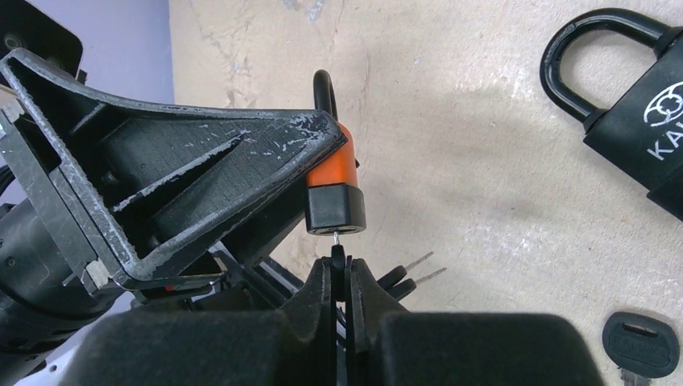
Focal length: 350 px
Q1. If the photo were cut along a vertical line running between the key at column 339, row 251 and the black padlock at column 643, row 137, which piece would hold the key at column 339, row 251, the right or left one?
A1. left

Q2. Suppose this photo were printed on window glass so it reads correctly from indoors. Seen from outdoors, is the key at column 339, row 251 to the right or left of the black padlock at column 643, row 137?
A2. right

